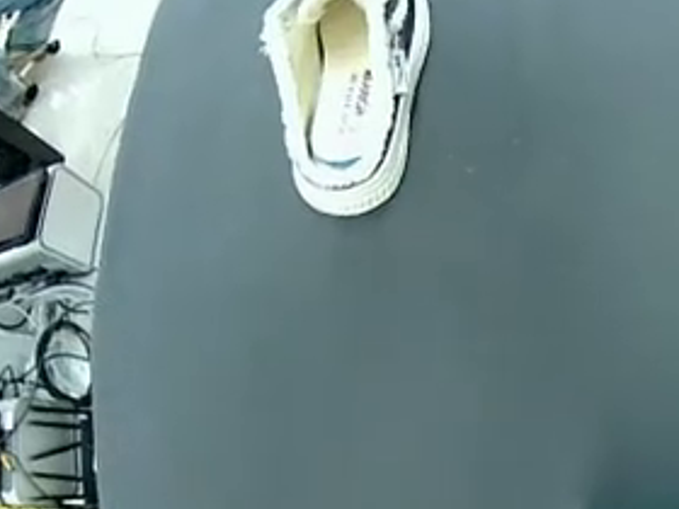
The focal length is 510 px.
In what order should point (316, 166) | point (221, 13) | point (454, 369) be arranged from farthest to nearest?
point (221, 13) > point (316, 166) > point (454, 369)

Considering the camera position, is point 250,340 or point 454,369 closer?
point 454,369

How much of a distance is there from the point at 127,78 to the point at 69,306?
92.5 centimetres

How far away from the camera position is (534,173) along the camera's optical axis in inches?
13.71

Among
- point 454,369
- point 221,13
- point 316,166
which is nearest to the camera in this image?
point 454,369

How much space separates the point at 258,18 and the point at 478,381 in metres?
0.401

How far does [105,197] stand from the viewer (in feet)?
4.311

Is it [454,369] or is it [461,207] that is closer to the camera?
[454,369]

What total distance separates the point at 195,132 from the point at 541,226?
29.3 cm

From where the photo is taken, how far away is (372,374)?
321 millimetres

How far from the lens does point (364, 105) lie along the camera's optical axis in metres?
0.351

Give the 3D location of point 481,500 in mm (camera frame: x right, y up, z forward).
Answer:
(86, -150, 278)

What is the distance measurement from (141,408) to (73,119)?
172.2 centimetres

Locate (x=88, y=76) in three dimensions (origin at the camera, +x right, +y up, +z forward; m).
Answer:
(-0.999, 0.779, 1.786)

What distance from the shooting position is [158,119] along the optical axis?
447 millimetres

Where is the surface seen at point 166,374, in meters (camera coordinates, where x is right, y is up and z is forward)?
(-0.130, -0.080, 0.356)

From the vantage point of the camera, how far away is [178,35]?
1.610 feet

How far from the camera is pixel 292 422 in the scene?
0.321 meters

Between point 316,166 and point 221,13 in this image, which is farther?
point 221,13

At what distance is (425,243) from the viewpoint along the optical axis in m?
0.345

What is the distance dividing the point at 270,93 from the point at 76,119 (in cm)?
161.8

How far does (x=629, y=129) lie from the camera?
349mm

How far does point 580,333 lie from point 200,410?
0.871 ft
